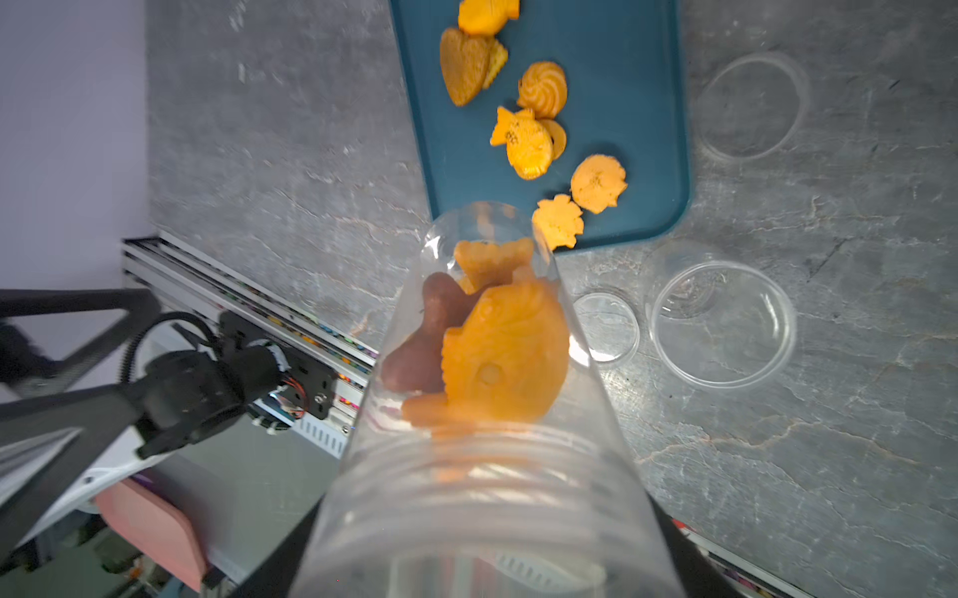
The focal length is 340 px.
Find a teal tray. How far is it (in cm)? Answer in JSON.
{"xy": [610, 40], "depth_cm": 26.0}
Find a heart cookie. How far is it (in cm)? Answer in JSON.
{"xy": [464, 51], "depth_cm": 27.3}
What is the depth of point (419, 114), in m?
0.320
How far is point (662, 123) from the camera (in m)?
0.260
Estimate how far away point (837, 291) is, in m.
0.249
